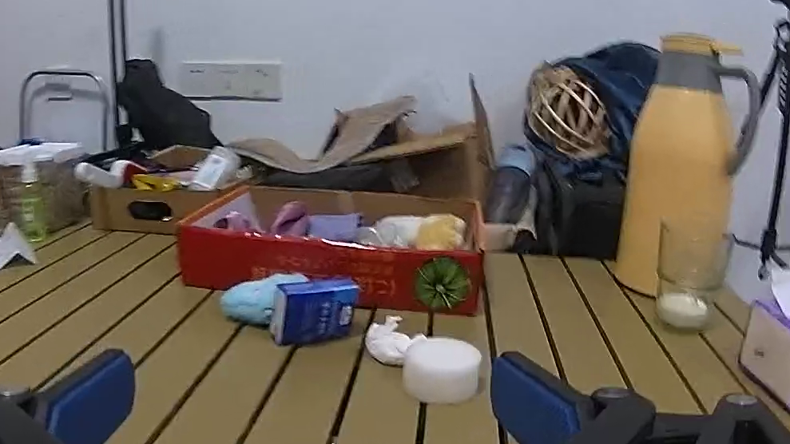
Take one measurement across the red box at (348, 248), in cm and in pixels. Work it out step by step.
Actual size: about 31.8 cm
Opposite edges: (178, 234), (482, 259)
Size in pixels = sqrt((482 - 178)^2 + (259 - 234)^2) = 305 px
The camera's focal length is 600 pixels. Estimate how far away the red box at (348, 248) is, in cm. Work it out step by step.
Depth = focal length * actual size / size in pixels = 600 * 31.8 / 305 = 62.6 cm
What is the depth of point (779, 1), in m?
0.84
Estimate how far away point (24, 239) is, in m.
0.77
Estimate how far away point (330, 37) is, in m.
1.32
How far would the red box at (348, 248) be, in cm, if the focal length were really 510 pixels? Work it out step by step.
Depth = focal length * actual size / size in pixels = 510 * 31.8 / 305 = 53.2 cm
